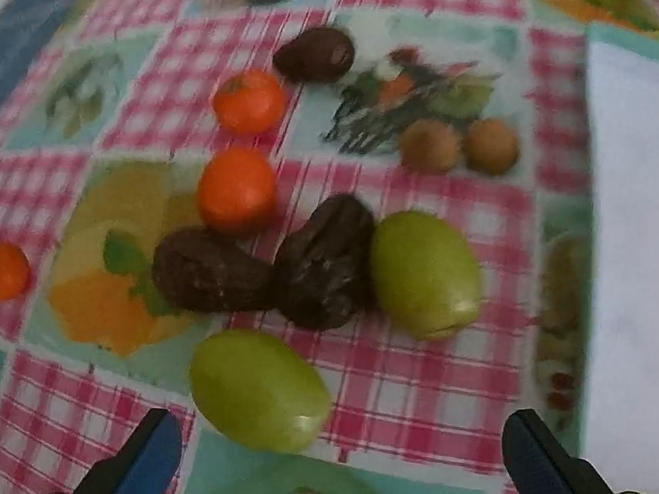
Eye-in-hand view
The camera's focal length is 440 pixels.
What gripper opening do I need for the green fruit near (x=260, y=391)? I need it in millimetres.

Approximately 51 mm

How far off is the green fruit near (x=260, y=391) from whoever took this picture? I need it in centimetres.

Approximately 13.5 cm

